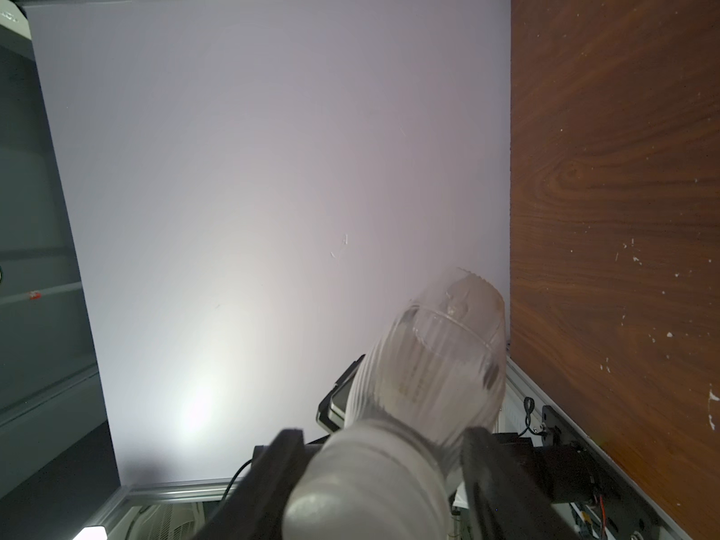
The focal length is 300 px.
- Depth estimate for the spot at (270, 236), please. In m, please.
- About 0.630 meters
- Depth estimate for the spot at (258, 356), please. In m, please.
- About 0.663 meters
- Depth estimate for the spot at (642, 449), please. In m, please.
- About 0.308 meters
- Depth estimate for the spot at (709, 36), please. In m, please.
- About 0.224 meters
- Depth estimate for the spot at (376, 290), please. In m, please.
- About 0.638 meters
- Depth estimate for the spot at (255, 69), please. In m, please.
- About 0.589 meters
